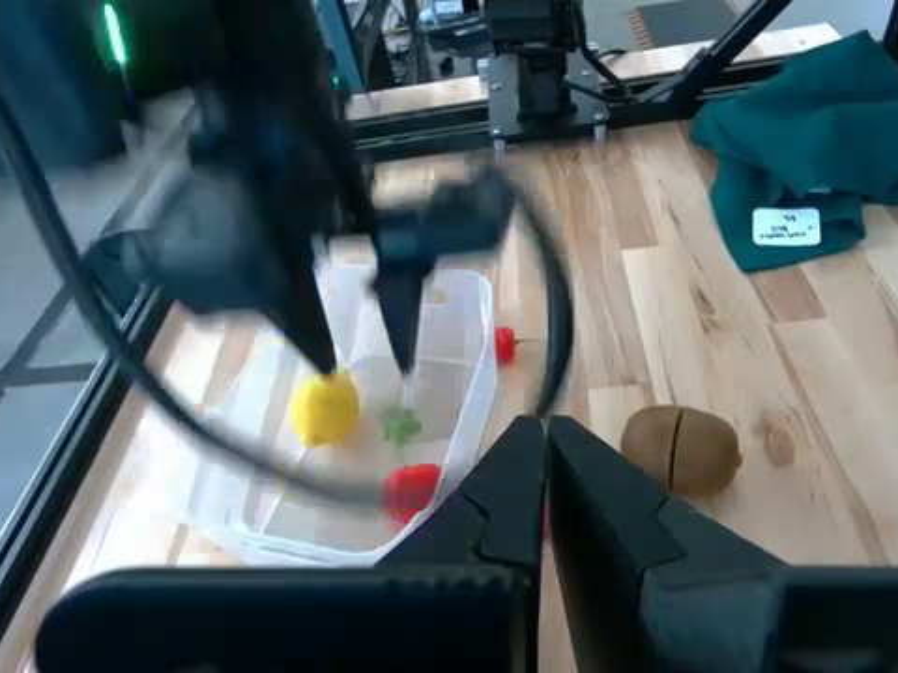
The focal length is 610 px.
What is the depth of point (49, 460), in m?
0.433
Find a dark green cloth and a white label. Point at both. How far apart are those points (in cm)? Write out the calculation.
Dark green cloth: pixel (840, 122), depth ~ 50.2 cm
White label: pixel (786, 227), depth ~ 50.0 cm
Difference in the image plane ~ 10.1 cm
Depth difference = 50.2 - 50.0 = 0.2 cm
Distance = sqrt(difference in the image plane**2 + depth difference**2) = sqrt(10.1**2 + 0.2**2) = 10.1 cm
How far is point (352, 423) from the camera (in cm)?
43.1
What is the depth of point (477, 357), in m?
0.456
